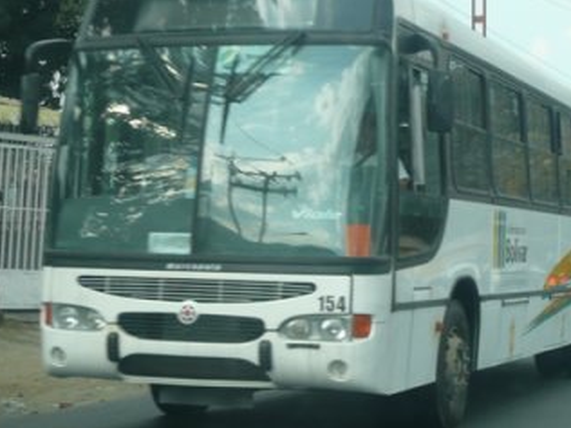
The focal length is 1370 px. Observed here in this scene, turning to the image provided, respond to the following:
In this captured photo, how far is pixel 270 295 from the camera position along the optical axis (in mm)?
9163

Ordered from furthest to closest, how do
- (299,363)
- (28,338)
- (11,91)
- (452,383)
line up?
(11,91) → (28,338) → (452,383) → (299,363)

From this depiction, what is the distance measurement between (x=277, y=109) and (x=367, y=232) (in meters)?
1.06

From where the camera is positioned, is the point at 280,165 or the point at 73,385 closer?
the point at 280,165

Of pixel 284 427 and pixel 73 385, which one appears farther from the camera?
pixel 73 385

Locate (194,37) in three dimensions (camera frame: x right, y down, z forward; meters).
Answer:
(-0.65, -1.26, 9.75)

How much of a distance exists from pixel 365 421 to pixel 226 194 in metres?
3.22

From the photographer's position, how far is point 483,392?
14.5 meters

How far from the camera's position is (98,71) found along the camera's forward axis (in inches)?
392

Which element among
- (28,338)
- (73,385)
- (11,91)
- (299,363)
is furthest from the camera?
(11,91)

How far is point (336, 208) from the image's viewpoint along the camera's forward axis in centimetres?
917

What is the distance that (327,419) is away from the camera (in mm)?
11832

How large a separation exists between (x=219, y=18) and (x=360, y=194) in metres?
1.70

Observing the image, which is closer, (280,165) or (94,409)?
(280,165)

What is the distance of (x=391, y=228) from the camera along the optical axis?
9334 millimetres

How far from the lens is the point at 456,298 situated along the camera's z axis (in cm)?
1117

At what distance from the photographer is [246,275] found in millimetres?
9198

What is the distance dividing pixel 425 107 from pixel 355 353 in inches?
76.8

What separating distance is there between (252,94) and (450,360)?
9.54 feet

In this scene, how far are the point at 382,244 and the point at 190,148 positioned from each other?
1474mm

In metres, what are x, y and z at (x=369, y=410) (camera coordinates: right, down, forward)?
(0.76, 1.78, 12.51)

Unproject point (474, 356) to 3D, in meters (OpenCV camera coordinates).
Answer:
(1.58, 1.19, 11.54)

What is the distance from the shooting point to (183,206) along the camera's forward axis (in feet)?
30.9
